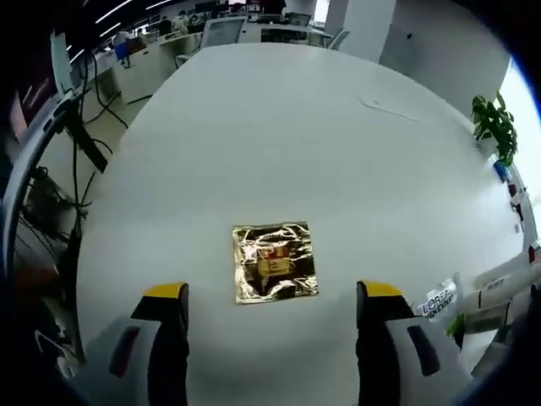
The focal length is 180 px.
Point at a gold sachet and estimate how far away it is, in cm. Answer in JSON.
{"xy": [275, 270], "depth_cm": 13.6}
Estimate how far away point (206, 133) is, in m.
0.214
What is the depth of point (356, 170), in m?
0.192
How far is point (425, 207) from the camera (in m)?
0.173
